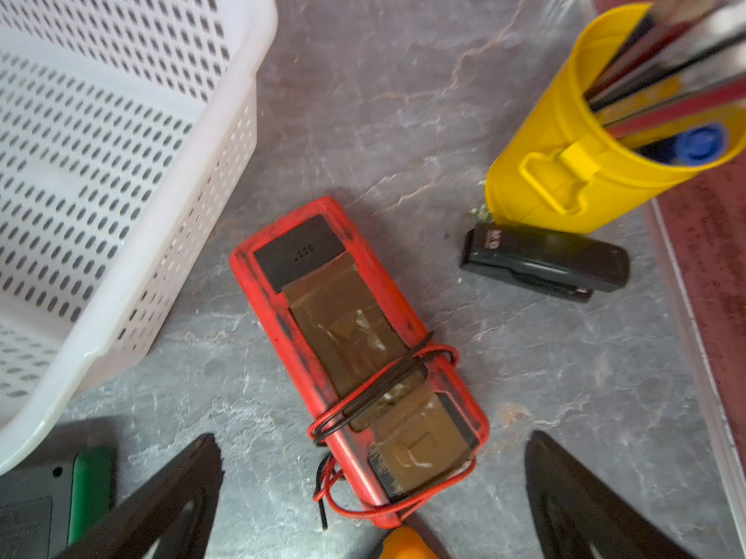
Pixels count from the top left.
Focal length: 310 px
(1) From the fingertips, how far forward (along the gripper axis) is the basket at pixel (92, 101)?
A: 0.24 m
B: 0.11 m
C: 0.36 m
D: 0.16 m
Solution: A
(2) From the fingertips, how far forward (along the gripper axis) is the red multimeter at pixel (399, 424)?
A: 0.27 m
B: 0.17 m
C: 0.07 m
D: 0.11 m
Solution: C
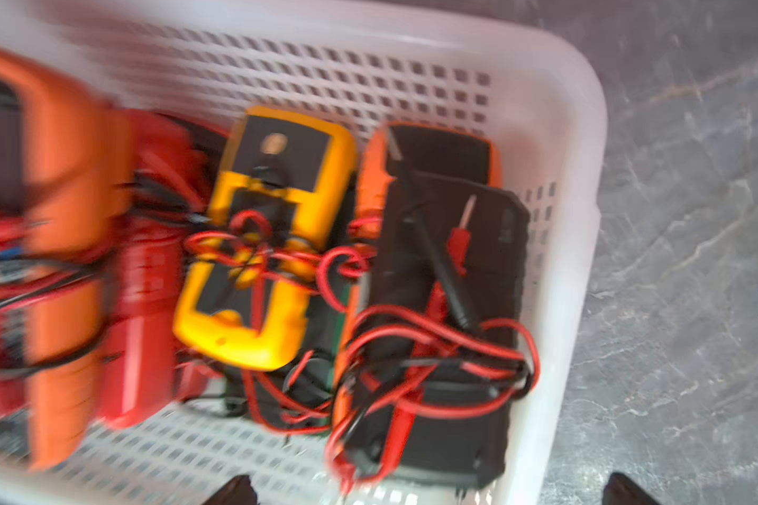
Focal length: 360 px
(3) From the fingertips, how far forward (along the gripper axis) is the white basket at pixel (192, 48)?
A: 0.57 m
B: 0.16 m
C: 1.09 m
D: 0.30 m
Solution: B
(4) From the fingertips, how far forward (along the gripper axis) is the orange multimeter at pixel (26, 145)?
A: 0.11 m
B: 0.15 m
C: 0.05 m
D: 0.08 m
Solution: D
